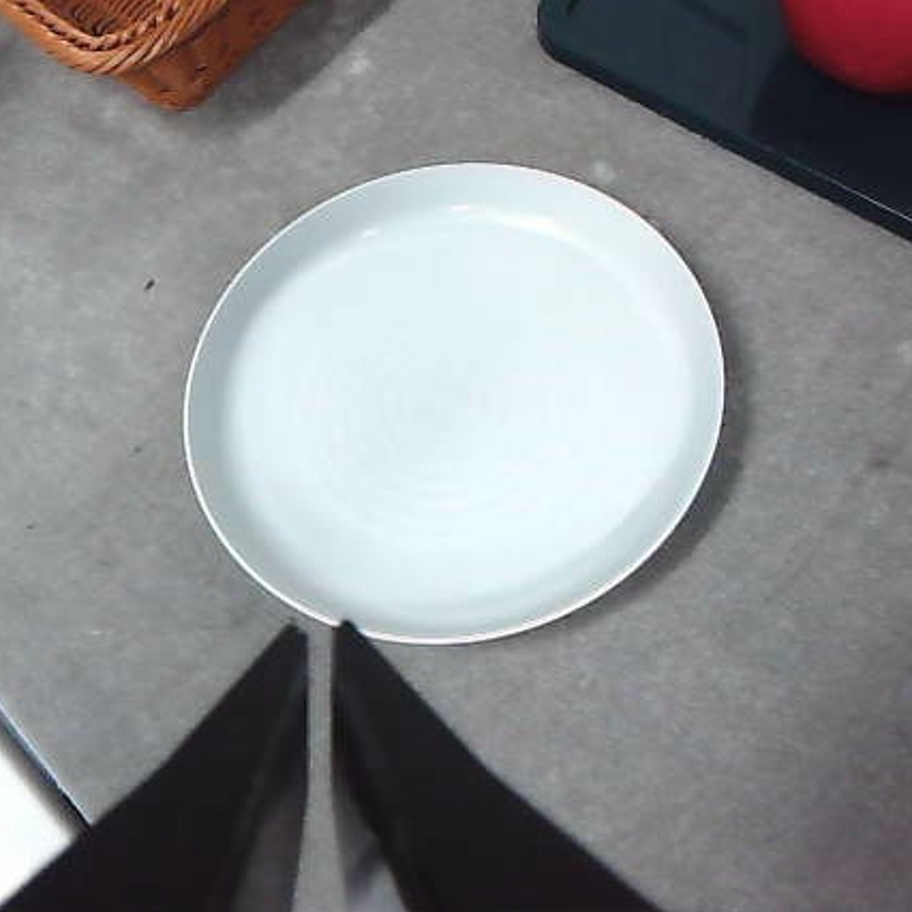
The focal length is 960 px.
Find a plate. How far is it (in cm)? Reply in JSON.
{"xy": [454, 399], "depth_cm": 34.7}
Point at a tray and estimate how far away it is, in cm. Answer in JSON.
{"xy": [681, 31], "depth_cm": 39.0}
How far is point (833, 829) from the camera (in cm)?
26.6
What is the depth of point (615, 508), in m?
0.315
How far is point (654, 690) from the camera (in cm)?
29.3
